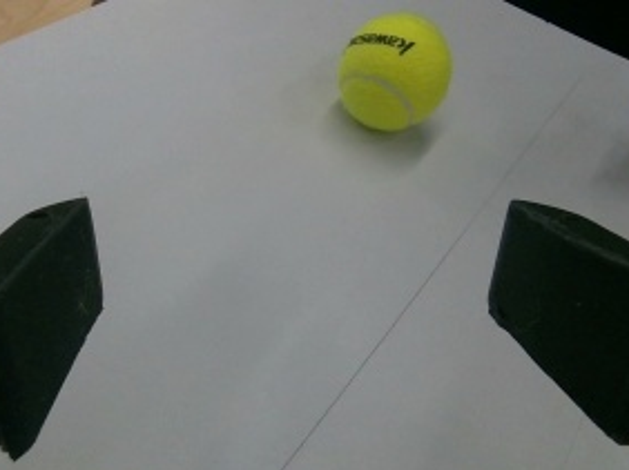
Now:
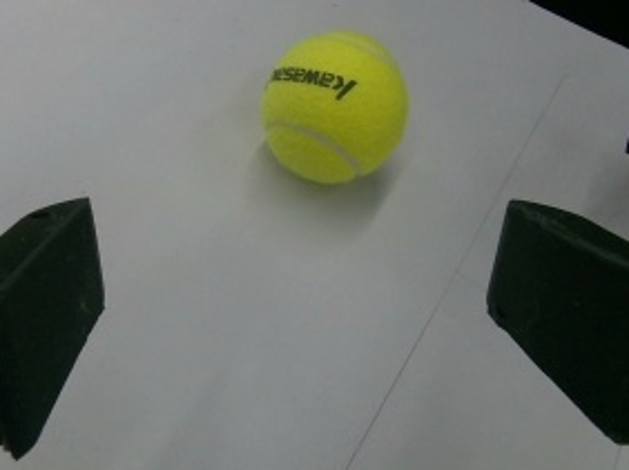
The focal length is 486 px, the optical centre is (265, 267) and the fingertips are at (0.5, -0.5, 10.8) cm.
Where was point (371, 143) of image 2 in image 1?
[423, 91]
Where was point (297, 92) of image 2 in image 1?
[370, 50]
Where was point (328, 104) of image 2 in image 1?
[393, 58]
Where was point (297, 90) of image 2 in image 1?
[370, 49]
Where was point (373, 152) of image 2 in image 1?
[424, 99]
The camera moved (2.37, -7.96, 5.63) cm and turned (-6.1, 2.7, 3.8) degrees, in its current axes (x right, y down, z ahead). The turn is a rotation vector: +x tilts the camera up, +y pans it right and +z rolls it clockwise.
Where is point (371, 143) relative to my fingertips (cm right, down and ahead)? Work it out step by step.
Same point in image 1: (423, 91)
Lens distortion: small
Corrected for the turn = (423, 91) rotated by (6.1, -2.7, -3.8) degrees = (391, 23)
Shift in y = 23 - 143 = -120 px
Pixels from centre = 23 - 267 = -244 px
Depth = (focal length · move down - pixels from centre · move ahead) / shift = (486 · (-7.96) - (-244) · 5.63) / (-120) = (-3868.56 - (-1373.72)) / (-120) = -2494.84 / (-120) = 20.8 cm
Right of the camera = (x - centre x) · depth / focal length = (371 - 265) · 20.8 / 486 = 4.5 cm
Down from the camera = (y - centre y) · depth / focal length = (143 - 267) · 20.8 / 486 = -5.3 cm
From the fingertips = (right, down, depth) - fingertips = (4.5, -5.3, 20.8) - (0.5, -0.5, 10.8) = (4.0, -4.8, 10.0) cm
If I closed now, would that point be between the fingertips? no
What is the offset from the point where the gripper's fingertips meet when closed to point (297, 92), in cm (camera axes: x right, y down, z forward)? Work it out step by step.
Same point in image 1: (370, 50)
Lens distortion: small
Corrected for the turn = (370, 50) rotated by (6.1, -2.7, -3.8) degrees = (334, -19)
Shift in y = -19 - 92 = -111 px
Pixels from centre = -19 - 267 = -286 px
Depth = (focal length · move down - pixels from centre · move ahead) / shift = (486 · (-7.96) - (-286) · 5.63) / (-111) = (-3868.56 - (-1610.18)) / (-111) = -2258.38 / (-111) = 20.3 cm
Right of the camera = (x - centre x) · depth / focal length = (297 - 265) · 20.3 / 486 = 1.3 cm
Down from the camera = (y - centre y) · depth / focal length = (92 - 267) · 20.3 / 486 = -7.3 cm
From the fingertips = (right, down, depth) - fingertips = (1.3, -7.3, 20.3) - (0.5, -0.5, 10.8) = (0.8, -6.8, 9.5) cm
If I closed now, would that point be between the fingertips? no
